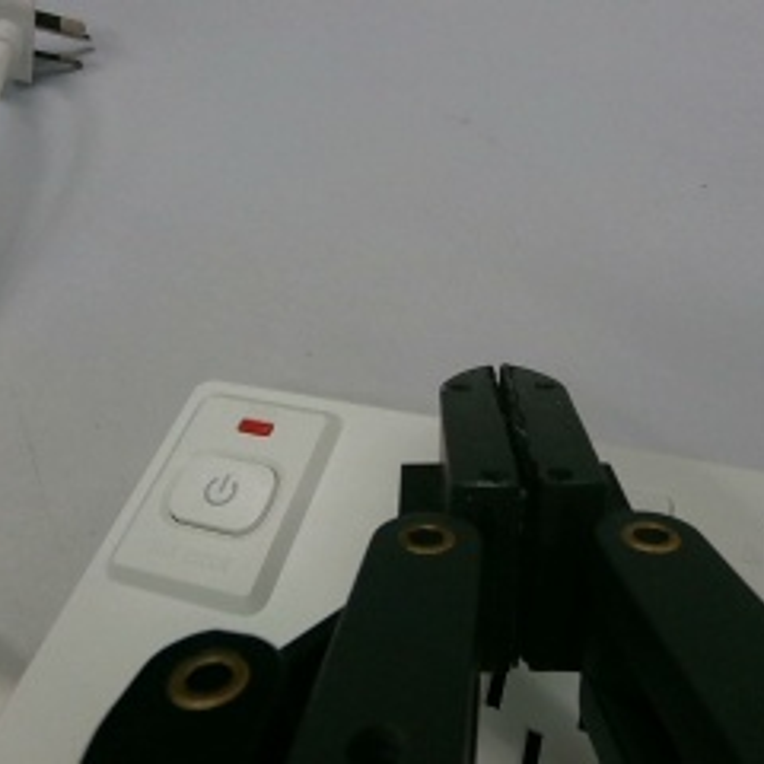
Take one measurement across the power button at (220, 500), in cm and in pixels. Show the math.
True size ~ 1.3 cm
Edges: (214, 531), (228, 459)
Size in the image = sqrt((228 - 214)**2 + (531 - 459)**2) = 73 px
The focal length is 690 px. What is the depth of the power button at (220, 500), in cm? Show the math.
Depth = focal length * true size / size in the image = 690 * 1.3 / 73 = 12.3 cm
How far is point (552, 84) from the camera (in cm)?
23.4
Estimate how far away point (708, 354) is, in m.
0.16
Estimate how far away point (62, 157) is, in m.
0.24
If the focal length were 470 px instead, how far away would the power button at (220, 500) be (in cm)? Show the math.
Depth = focal length * true size / size in the image = 470 * 1.3 / 73 = 8.4 cm
